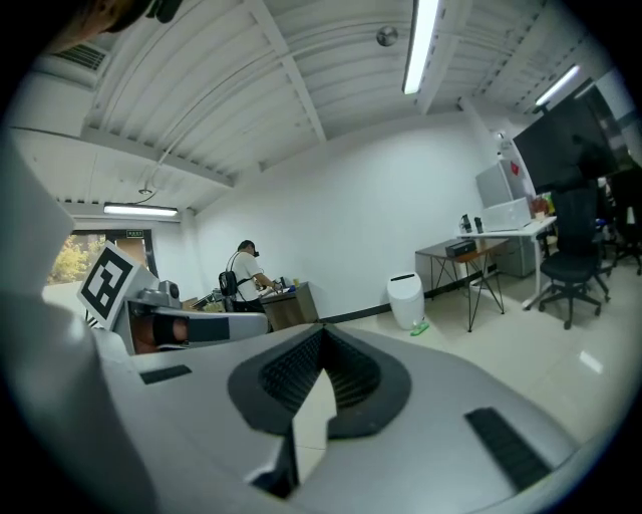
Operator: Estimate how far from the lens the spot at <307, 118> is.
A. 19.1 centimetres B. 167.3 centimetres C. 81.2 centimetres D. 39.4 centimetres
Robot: B
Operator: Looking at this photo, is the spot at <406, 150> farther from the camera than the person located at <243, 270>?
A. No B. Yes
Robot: B
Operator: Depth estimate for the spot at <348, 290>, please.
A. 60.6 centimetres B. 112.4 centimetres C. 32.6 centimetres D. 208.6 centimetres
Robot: D
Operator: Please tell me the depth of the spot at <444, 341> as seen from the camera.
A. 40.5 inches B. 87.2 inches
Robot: A
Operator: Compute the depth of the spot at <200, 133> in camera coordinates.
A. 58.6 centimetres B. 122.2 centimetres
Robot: B
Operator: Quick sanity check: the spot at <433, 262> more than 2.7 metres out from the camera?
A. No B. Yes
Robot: A
